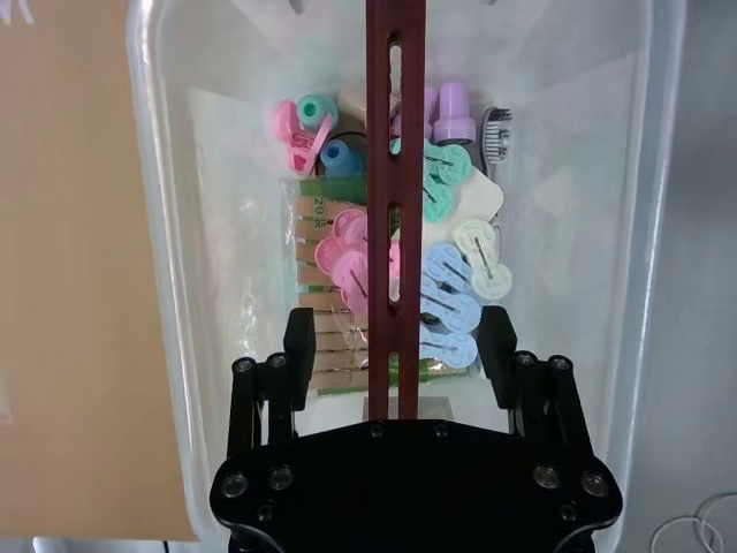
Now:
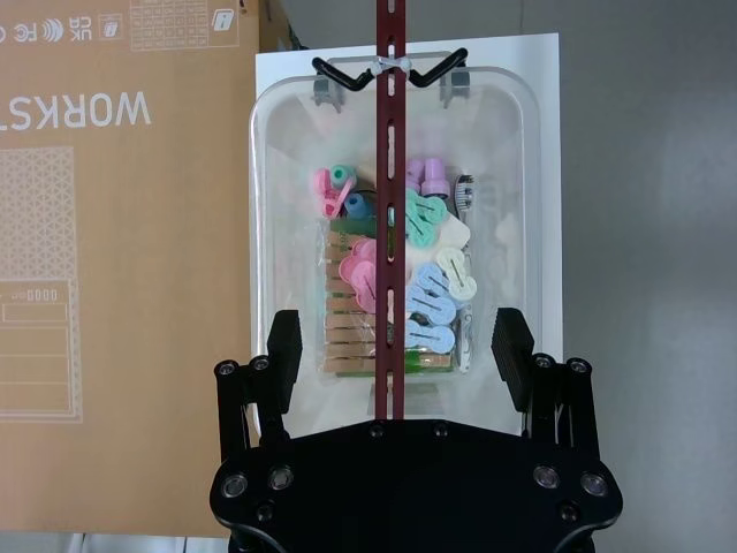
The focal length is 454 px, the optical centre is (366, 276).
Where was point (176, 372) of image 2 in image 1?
[120, 364]
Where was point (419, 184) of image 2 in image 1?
[431, 124]
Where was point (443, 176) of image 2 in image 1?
[467, 112]
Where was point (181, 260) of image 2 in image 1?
[108, 225]
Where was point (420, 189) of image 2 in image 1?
[433, 132]
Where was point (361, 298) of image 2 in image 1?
[347, 297]
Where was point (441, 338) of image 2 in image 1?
[459, 348]
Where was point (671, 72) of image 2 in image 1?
out of view
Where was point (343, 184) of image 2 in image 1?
[318, 126]
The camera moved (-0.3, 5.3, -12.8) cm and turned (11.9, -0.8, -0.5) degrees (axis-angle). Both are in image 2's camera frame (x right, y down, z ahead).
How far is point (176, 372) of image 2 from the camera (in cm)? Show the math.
In image 1: (120, 364)
Lens distortion: small
With the camera's turn undone = (120, 364) rotated by (-11.9, 0.8, 0.5) degrees = (111, 464)
Shift in y = 464 - 372 = 92 px
Pixels from centre = 464 - 276 = 188 px
Depth = (focal length * move down - pixels from centre * move ahead) / shift = (454 * 5.3 - 188 * (-12.8)) / 92 = (2406.2 - (-2406.4)) / 92 = 4812.6 / 92 = 52.3 cm
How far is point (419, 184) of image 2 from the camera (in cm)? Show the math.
In image 1: (431, 124)
Lens distortion: small
With the camera's turn undone = (431, 124) rotated by (-11.9, 0.8, 0.5) degrees = (435, 224)
Shift in y = 224 - 184 = 40 px
Pixels from centre = 224 - 276 = -52 px
Depth = (focal length * move down - pixels from centre * move ahead) / shift = (454 * 5.3 - (-52) * (-12.8)) / 40 = (2406.2 - 665.6) / 40 = 1740.6 / 40 = 43.5 cm
